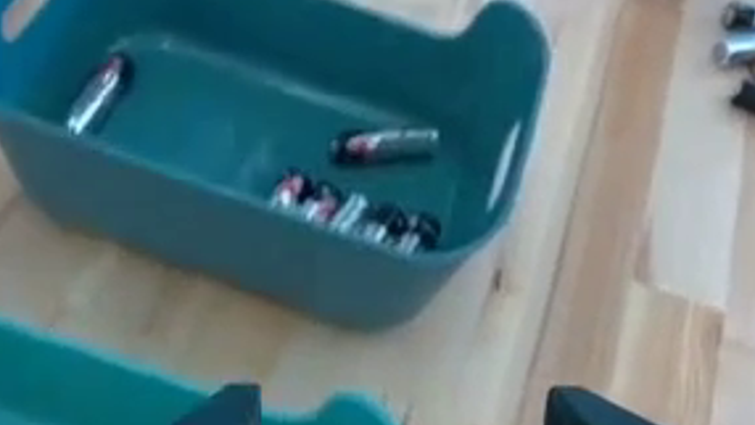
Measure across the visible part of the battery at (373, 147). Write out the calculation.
Actual size ≈ 4.9 cm
Edge pixels: (331, 147), (436, 147)
Size in pixels = 436 − 331 = 105 px
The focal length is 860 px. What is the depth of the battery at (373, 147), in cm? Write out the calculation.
Depth = focal length × actual size ÷ size in pixels = 860 × 4.9 ÷ 105 = 40.1 cm
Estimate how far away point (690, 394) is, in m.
0.359
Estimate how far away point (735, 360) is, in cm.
37.2
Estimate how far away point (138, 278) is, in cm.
34.7
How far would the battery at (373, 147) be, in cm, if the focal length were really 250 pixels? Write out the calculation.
Depth = focal length × actual size ÷ size in pixels = 250 × 4.9 ÷ 105 = 11.7 cm
